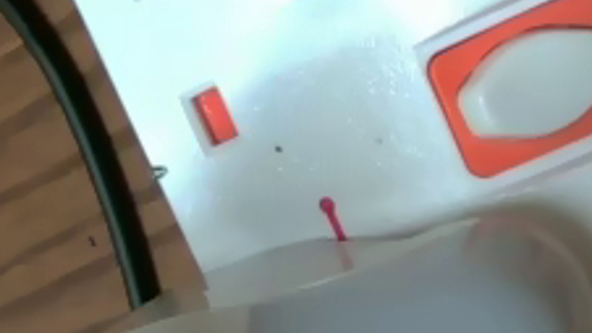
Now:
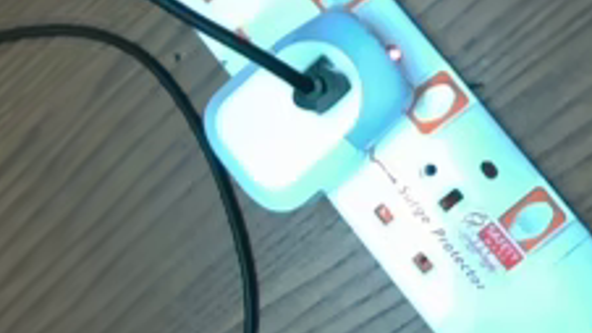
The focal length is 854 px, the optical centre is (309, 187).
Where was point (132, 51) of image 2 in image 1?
[8, 2]
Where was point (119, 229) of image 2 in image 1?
out of view
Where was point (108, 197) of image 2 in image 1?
out of view
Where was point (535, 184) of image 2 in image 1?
out of view
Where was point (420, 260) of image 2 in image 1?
out of view
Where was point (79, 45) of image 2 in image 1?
out of view
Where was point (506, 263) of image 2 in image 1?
out of view
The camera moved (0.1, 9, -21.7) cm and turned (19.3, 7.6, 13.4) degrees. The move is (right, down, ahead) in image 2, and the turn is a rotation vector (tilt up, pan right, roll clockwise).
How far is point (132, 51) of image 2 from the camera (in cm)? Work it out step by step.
In image 1: (8, 2)
Lens distortion: small
Corrected for the turn = (8, 2) rotated by (-19.3, -7.6, -13.4) degrees = (-129, 382)
Disparity in y = 382 - 51 = 331 px
Pixels from centre = 382 - 187 = 195 px
Depth = (focal length × move down - pixels from centre × move ahead) / disparity = (854 × 9 - 195 × (-21.7)) / 331 = (7686 - (-4231.5)) / 331 = 11917.5 / 331 = 36.0 cm
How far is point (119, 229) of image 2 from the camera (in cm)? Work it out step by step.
In image 1: out of view, so can't triangulate
Estimated depth ≈ 36.5 cm
